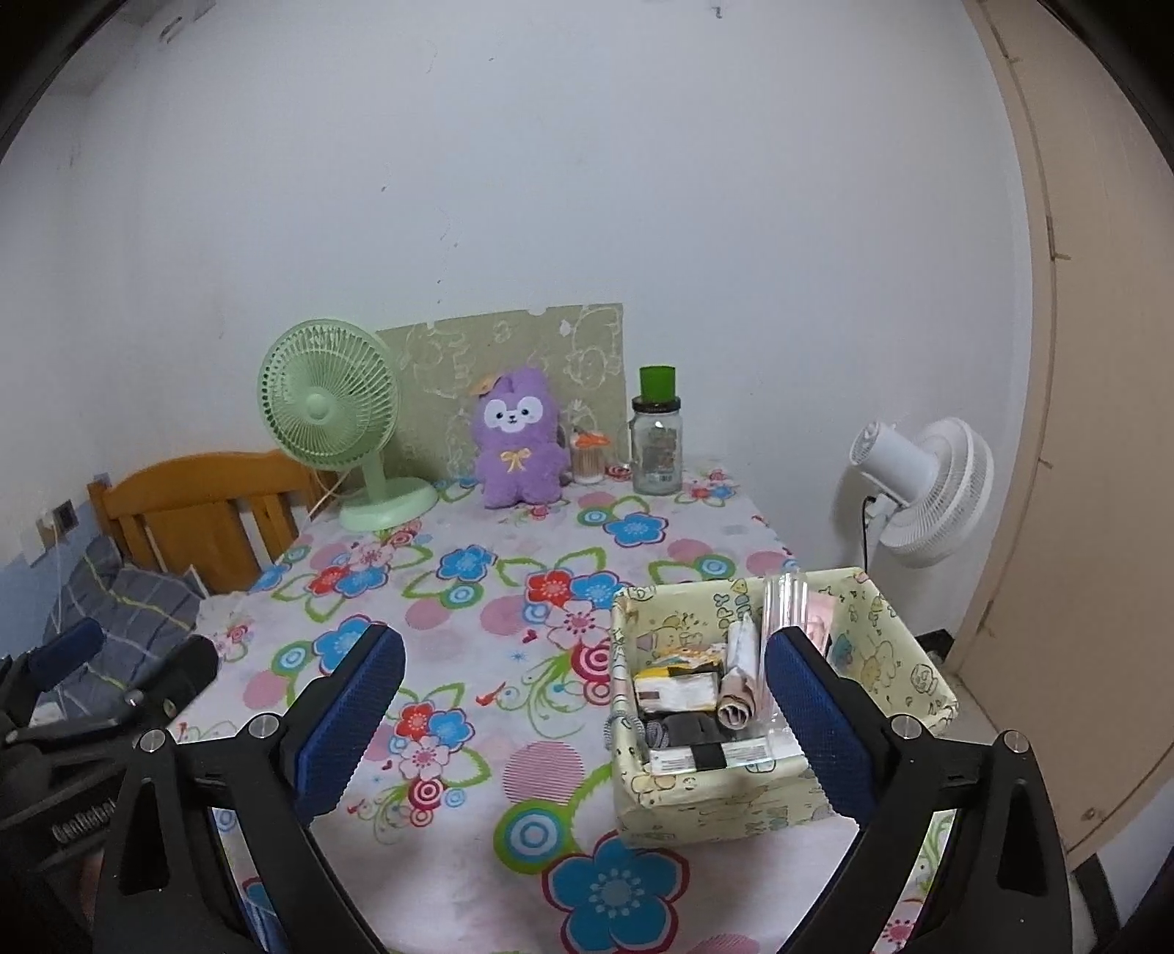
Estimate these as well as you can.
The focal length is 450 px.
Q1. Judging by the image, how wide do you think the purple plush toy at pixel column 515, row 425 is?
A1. 0.13 meters

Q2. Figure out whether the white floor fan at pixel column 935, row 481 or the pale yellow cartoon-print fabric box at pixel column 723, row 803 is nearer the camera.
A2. the pale yellow cartoon-print fabric box

